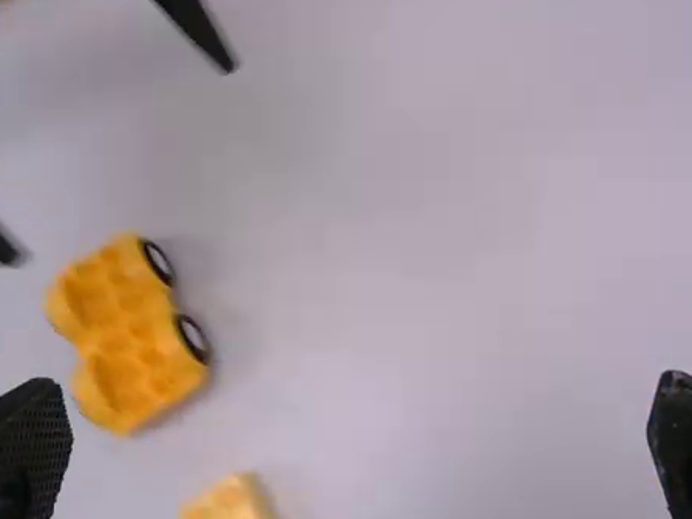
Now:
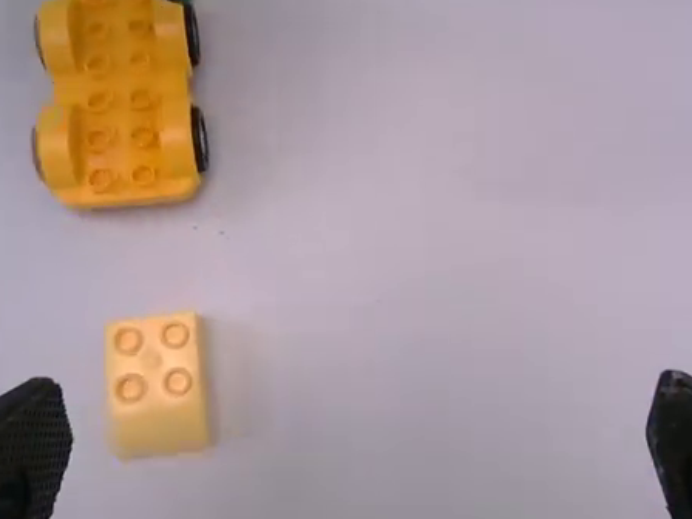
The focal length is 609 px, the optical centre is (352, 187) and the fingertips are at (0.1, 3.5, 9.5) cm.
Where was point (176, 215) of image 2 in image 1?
[200, 405]
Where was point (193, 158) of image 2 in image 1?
[192, 356]
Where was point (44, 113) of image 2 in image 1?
[73, 372]
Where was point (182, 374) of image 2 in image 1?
out of view
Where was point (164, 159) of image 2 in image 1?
[171, 367]
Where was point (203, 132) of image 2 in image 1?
[196, 331]
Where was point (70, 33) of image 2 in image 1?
[71, 305]
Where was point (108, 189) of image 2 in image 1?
[141, 408]
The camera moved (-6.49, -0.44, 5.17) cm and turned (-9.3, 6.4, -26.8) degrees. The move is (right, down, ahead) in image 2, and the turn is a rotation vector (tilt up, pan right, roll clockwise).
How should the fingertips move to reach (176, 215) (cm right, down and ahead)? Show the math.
Same point in image 1: (200, 405)
Lens distortion: small
Without the rotation = (200, 405) rotated by (9.3, -6.4, 26.8) degrees = (73, 202)
Disparity in x = 73 - 176 = -103 px
Pixels from centre = 73 - 352 = -279 px
Depth = (focal length * move right - pixels from centre * move ahead) / disparity = (609 * (-6.49) - (-279) * 5.17) / (-103) = (-3952.41 - (-1442.43)) / (-103) = -2509.98 / (-103) = 24.4 cm
Right of the camera = (x - centre x) * depth / focal length = (176 - 352) * 24.4 / 609 = -7.1 cm
Down from the camera = (y - centre y) * depth / focal length = (215 - 187) * 24.4 / 609 = 1.1 cm
Offset = (right, down, depth) - fingertips = (-7.1, 1.1, 24.4) - (0.1, 3.5, 9.5) = (-7.2, -2.4, 14.9) cm
Is that point where the fingertips would close? no
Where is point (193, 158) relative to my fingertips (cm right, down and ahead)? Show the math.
Same point in image 1: (192, 356)
Lens distortion: small
Without the rotation = (192, 356) rotated by (9.3, -6.4, 26.8) degrees = (85, 155)
Disparity in x = 85 - 193 = -108 px
Pixels from centre = 85 - 352 = -267 px
Depth = (focal length * move right - pixels from centre * move ahead) / disparity = (609 * (-6.49) - (-267) * 5.17) / (-108) = (-3952.41 - (-1380.39)) / (-108) = -2572.02 / (-108) = 23.8 cm
Right of the camera = (x - centre x) * depth / focal length = (193 - 352) * 23.8 / 609 = -6.2 cm
Down from the camera = (y - centre y) * depth / focal length = (158 - 187) * 23.8 / 609 = -1.1 cm
Offset = (right, down, depth) - fingertips = (-6.2, -1.1, 23.8) - (0.1, 3.5, 9.5) = (-6.3, -4.6, 14.3) cm
Is that point where the fingertips would close? no
